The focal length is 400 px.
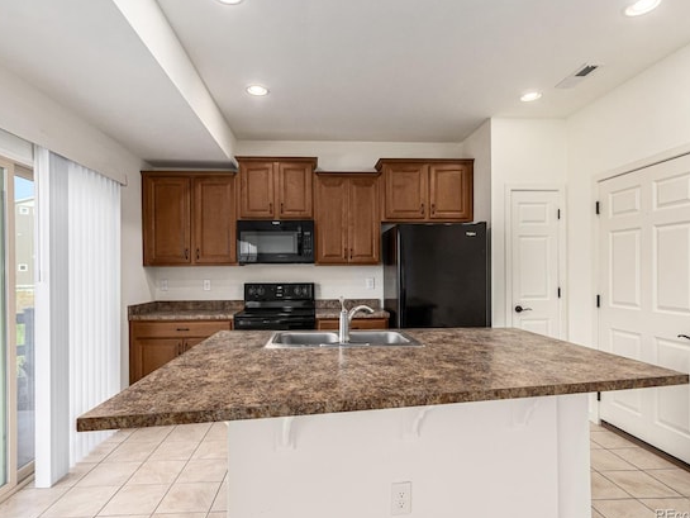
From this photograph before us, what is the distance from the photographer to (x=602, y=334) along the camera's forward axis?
322 cm

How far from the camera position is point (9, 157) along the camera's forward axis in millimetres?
2134

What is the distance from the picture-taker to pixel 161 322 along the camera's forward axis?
11.0 feet

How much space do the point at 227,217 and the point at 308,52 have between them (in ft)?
5.93

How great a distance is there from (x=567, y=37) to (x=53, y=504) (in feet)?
12.7

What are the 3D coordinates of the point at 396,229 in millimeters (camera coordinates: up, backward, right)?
(247, -3370, 436)

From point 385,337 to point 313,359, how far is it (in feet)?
2.36

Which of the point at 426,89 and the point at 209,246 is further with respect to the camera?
the point at 209,246

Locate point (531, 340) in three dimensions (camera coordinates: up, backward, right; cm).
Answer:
(-41, -207, 95)

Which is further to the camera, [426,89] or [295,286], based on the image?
[295,286]

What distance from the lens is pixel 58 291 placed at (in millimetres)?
2383

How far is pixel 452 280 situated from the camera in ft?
11.0

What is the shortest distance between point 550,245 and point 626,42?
1635mm

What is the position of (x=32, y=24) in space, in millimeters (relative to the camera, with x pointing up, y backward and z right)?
(960, -1576, -1281)

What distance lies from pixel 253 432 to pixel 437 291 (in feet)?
7.15

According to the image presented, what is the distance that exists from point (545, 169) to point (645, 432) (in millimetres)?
2135

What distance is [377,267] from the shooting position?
13.4ft

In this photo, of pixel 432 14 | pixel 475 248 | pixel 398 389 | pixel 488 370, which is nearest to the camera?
pixel 398 389

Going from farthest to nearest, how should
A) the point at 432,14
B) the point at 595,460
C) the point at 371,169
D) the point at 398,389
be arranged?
the point at 371,169
the point at 595,460
the point at 432,14
the point at 398,389

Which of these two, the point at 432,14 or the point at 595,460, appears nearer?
the point at 432,14

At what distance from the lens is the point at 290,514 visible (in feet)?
4.96

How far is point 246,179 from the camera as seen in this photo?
12.1ft

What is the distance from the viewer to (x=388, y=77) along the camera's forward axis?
8.92 feet
